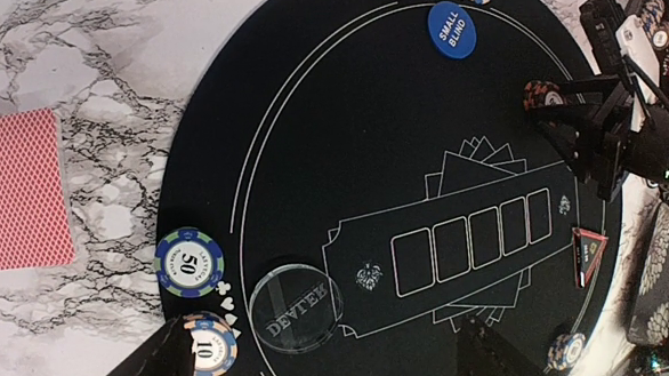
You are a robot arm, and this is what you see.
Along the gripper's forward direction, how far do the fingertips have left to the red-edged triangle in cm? 19.2
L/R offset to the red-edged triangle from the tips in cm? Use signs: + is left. -28.5
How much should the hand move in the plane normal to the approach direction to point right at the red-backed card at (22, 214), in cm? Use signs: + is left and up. 17.2, -2.3
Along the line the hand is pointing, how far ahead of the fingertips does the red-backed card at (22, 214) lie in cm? 7.7
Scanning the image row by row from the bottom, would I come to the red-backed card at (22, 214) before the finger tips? no
